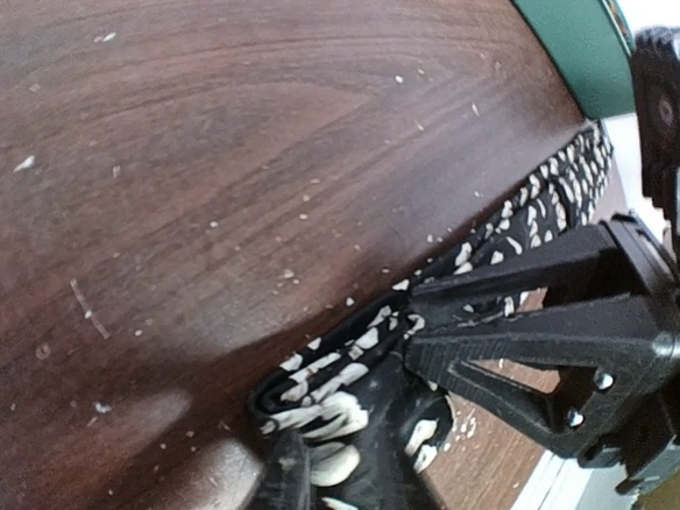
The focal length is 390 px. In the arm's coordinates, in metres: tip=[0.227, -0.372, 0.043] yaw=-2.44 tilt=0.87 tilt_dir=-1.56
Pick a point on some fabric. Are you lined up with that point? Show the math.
Fabric: at (363, 413)
Where the gripper would land if lowered straight down: (333, 438)
Offset right in the image ≈ 0.009 m
Offset up in the image ≈ 0.006 m
Image right, in the arm's axes = (cos(yaw), sin(yaw)) = (cos(-2.44), sin(-2.44)) = (-0.764, -0.645)
Image up, in the arm's axes = (-sin(yaw), cos(yaw)) = (0.645, -0.764)
Move = offset right · image right + offset up · image up = 0.009 · (-0.764, -0.645) + 0.006 · (0.645, -0.764) = (-0.003, -0.010) m
Goal = tip + move = (0.227, -0.372) + (-0.003, -0.010) = (0.224, -0.382) m
Length of the move = √((-0.003)² + (-0.010)²) = 0.010 m
Lined up (within 0.02 m)? 0.010 < 0.02, so yes
